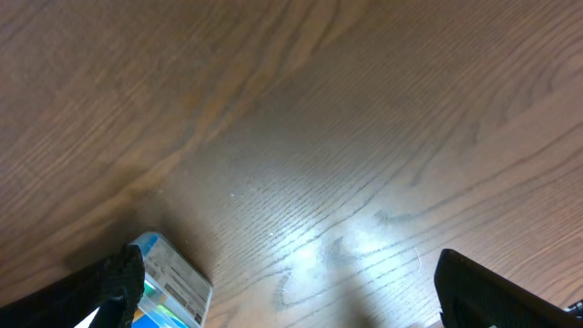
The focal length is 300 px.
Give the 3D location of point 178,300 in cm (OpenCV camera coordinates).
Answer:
(-11.3, 14.2, 30.3)

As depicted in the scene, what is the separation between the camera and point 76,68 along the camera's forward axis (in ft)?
0.957

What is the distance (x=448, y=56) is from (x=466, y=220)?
0.185 meters

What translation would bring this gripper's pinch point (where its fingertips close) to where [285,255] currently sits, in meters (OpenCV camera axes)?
(-0.004, 0.076, 0.259)

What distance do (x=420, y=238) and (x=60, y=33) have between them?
436 millimetres

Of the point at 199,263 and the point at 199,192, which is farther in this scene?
the point at 199,263

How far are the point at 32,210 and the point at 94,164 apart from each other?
0.324ft

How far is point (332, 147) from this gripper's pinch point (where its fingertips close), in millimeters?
231

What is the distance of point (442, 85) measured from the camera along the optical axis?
11.63 inches

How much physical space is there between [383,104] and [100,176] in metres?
0.314

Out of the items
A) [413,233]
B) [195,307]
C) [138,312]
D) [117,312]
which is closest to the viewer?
[117,312]

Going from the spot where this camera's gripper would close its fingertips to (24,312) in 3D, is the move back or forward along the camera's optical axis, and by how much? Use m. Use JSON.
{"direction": "back", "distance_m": 0.038}

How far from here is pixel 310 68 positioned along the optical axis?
0.955 feet

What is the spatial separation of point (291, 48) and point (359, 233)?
0.217 m

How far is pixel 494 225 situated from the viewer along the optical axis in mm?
341

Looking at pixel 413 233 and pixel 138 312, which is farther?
pixel 413 233

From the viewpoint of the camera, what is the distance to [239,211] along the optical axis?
0.337 metres

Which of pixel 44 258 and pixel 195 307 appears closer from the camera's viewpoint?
pixel 195 307

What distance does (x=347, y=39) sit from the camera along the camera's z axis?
28.3cm

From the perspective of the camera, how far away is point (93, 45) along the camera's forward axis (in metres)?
0.285

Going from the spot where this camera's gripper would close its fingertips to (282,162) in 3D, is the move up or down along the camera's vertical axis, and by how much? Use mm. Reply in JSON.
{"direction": "up", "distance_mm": 35}

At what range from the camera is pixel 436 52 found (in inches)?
11.26

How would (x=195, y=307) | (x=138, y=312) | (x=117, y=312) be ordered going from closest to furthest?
(x=117, y=312) → (x=138, y=312) → (x=195, y=307)

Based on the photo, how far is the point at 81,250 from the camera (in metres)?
0.351

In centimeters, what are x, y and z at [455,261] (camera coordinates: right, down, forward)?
(4.9, 2.9, 8.6)

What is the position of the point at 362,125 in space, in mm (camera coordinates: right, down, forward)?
(76, -39, 308)

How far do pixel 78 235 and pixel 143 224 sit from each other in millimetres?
80
